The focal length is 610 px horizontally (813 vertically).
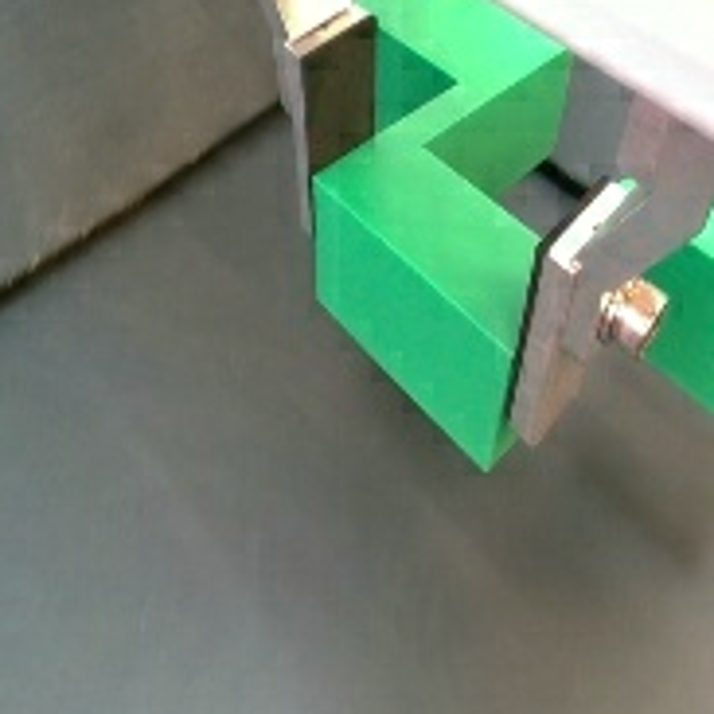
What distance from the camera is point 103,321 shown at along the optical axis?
240 millimetres

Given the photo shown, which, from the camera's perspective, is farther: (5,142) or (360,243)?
(5,142)

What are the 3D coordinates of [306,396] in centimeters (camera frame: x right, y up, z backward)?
(-1.8, -1.1, -21.9)

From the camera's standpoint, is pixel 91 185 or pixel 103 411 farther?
pixel 91 185

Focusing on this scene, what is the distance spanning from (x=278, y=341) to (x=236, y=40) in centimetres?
12.4

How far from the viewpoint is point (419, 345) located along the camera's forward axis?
0.152 meters

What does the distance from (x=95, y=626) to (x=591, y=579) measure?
14.8cm

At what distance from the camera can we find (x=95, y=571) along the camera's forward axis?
0.609 feet

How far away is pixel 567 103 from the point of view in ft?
0.895

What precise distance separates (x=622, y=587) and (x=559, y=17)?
0.145m

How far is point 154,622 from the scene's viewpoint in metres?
0.177

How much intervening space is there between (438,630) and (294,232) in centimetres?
14.4

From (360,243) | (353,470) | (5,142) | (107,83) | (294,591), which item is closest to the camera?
(360,243)

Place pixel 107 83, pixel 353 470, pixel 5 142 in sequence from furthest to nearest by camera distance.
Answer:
pixel 107 83 > pixel 5 142 > pixel 353 470

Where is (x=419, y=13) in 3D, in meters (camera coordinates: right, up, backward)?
(0.022, 0.089, -0.216)

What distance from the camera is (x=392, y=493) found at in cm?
19.8

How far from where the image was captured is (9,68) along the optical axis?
0.796 feet

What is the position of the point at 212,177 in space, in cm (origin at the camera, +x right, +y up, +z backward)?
(-6.5, 6.0, -28.5)

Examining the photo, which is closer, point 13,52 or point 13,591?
point 13,591

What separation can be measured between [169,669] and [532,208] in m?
0.202

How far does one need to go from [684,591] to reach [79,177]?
249mm

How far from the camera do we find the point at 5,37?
24.2cm

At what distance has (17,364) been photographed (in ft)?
0.750
